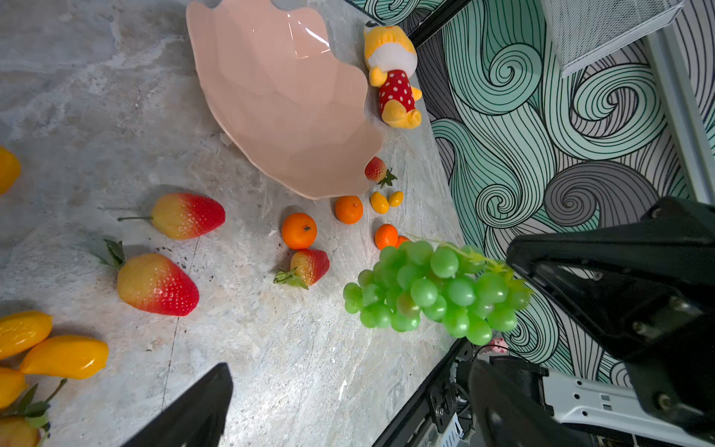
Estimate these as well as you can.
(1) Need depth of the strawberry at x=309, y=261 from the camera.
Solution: 28.7cm
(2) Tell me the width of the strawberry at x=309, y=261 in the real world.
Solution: 3.7cm
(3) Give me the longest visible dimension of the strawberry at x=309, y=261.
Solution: 5.3cm
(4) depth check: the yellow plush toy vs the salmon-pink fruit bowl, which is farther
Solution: the yellow plush toy
